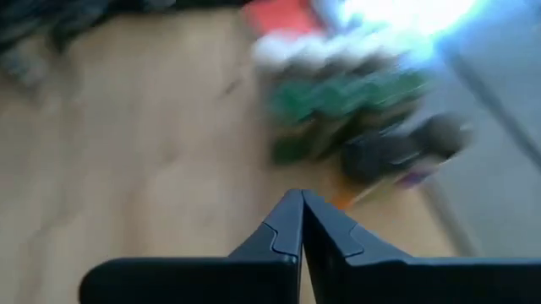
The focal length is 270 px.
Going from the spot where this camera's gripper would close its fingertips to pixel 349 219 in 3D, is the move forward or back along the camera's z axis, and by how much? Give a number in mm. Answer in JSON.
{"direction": "back", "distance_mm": 32}

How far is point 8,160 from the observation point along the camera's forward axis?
1.187 feet

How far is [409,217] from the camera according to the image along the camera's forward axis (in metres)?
0.339

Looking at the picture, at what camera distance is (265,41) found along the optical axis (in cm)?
30.9

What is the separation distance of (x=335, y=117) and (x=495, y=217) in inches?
56.95

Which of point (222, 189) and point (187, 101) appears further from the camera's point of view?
point (187, 101)

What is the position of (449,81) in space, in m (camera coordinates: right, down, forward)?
(1.088, -0.455, 1.709)

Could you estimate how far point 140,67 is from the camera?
18.41 inches

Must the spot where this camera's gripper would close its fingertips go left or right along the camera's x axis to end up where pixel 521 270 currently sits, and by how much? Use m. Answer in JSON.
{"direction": "right", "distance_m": 0.021}

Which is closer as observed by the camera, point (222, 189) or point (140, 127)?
point (222, 189)

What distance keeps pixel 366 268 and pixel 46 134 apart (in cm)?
48.4

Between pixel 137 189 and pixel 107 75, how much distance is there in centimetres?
22.0

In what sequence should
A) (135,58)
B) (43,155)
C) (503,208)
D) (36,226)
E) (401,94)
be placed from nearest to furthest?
(401,94) < (36,226) < (43,155) < (135,58) < (503,208)

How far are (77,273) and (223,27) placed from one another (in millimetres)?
470

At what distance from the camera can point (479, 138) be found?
59.45 inches

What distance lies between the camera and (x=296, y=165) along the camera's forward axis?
0.355m

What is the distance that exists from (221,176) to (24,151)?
26.9cm

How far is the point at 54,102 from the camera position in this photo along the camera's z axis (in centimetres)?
41.4

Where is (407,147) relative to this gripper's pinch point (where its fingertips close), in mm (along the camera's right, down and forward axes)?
(115, -25, 151)

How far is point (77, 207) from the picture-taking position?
1.122ft

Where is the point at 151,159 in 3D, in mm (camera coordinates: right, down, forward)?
(-175, 7, 386)

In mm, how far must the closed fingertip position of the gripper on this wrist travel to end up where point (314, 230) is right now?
30

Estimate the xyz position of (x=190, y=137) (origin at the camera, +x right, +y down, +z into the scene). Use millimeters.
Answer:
(-127, -25, 412)

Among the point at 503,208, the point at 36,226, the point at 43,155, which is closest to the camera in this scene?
the point at 36,226

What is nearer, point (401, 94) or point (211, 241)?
point (401, 94)

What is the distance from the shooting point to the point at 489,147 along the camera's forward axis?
1.484 metres
